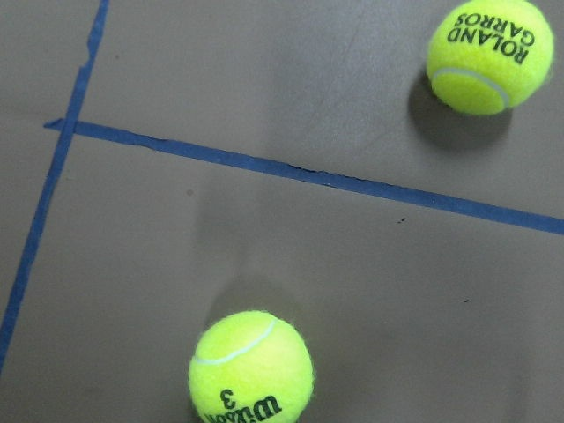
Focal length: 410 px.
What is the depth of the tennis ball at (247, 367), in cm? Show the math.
Actual size ~ 6.7 cm
Endpoints: (189, 367), (312, 367)
Apparent size = 312 - 189 = 123 px
Depth = focal length * actual size / apparent size = 410 * 6.7 / 123 = 22.3 cm
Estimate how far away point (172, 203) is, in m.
0.284
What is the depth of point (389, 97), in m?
0.283
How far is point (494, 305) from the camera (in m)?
0.263
